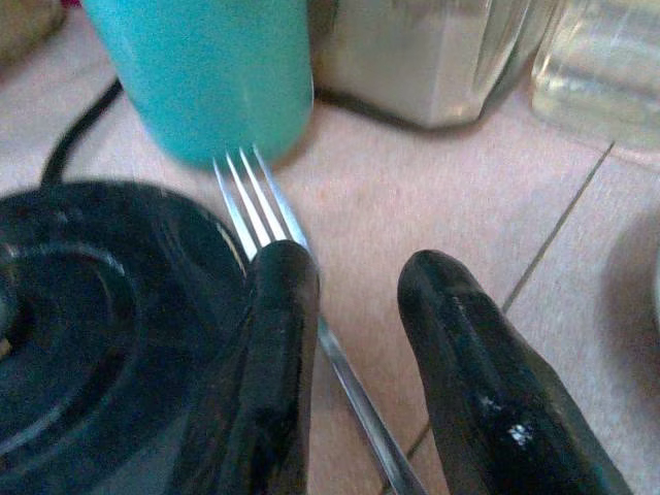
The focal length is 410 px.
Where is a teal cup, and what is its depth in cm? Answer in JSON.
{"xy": [213, 72], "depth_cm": 14.2}
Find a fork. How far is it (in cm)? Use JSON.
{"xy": [361, 401], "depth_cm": 12.4}
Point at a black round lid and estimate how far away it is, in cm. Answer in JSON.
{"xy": [122, 275], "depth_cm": 13.8}
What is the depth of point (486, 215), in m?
0.168
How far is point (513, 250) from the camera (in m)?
0.157
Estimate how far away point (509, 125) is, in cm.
20.2
